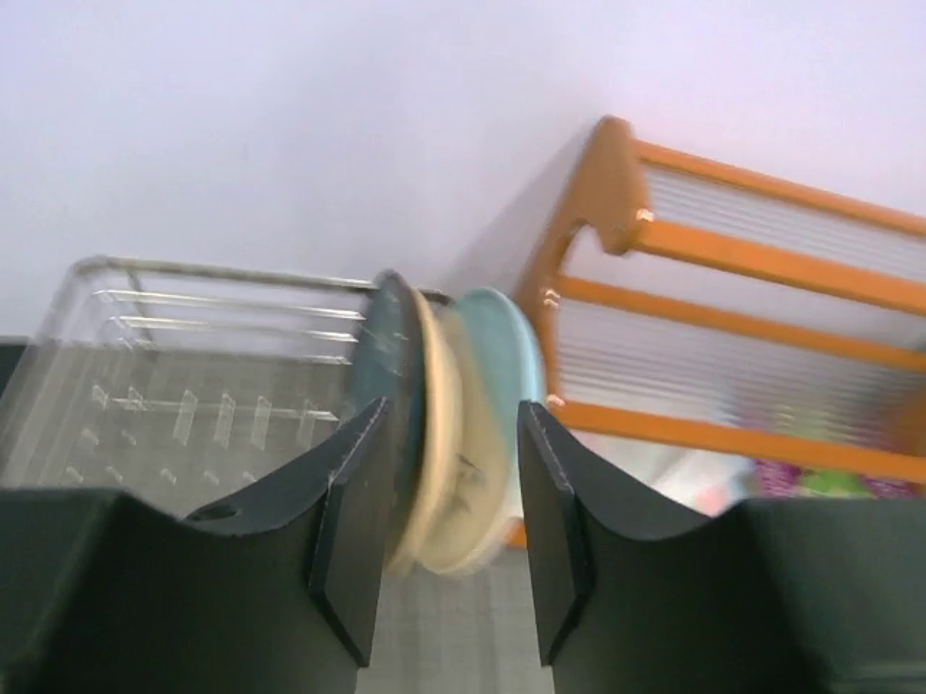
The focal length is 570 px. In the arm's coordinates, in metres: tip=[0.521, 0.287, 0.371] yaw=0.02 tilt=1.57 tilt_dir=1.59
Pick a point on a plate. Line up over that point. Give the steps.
Plate: at (489, 339)
Where the gripper would land: (361, 669)
Offset right in the picture: about 0.056 m
Offset up in the picture: about 0.177 m
Picture right, in the arm's axes = (cos(yaw), sin(yaw)) = (cos(0.02), sin(0.02)) = (1.000, 0.020)
Picture up, in the arm's axes = (-sin(yaw), cos(yaw)) = (-0.020, 1.000)
Move = offset right * picture right + offset up * picture up = 0.056 * (1.000, 0.020) + 0.177 * (-0.020, 1.000) = (0.052, 0.178) m
Goal = tip + move = (0.521, 0.287) + (0.052, 0.178) = (0.573, 0.465) m
Length of the move = sqrt(0.052^2 + 0.178^2) = 0.185 m
Lined up already (within 0.02 m)? 0.185 >= 0.02, so no
